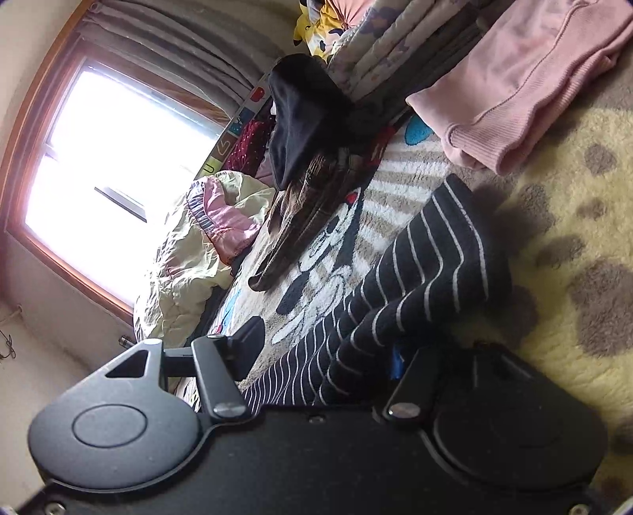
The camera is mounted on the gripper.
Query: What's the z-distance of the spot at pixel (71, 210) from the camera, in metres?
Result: Somewhere near 1.543 metres.
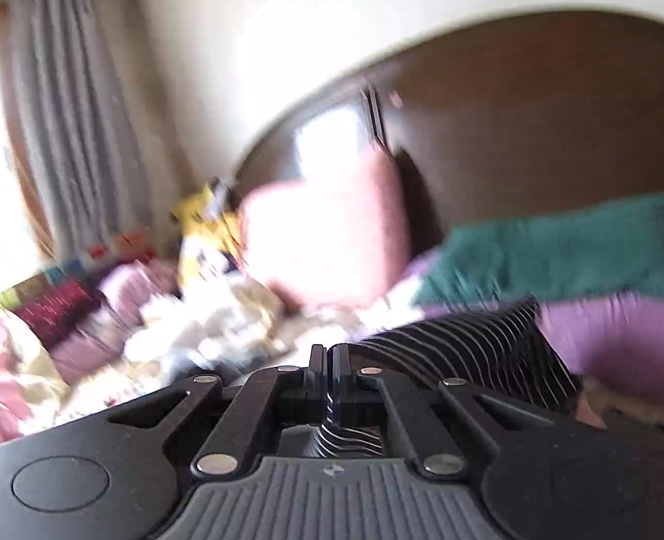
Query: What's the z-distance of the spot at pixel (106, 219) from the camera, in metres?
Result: Somewhere near 1.483 metres.
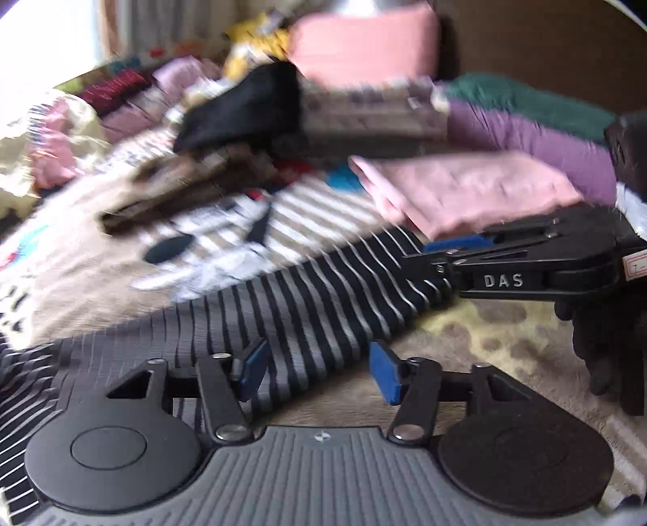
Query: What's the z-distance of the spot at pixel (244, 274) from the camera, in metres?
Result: Somewhere near 0.234 metres.
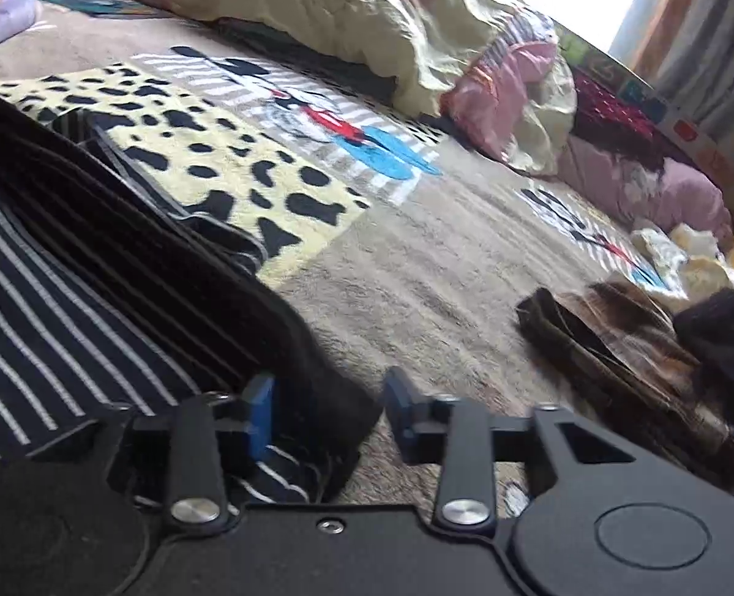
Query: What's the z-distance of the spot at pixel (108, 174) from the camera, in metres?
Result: Somewhere near 0.166 metres.
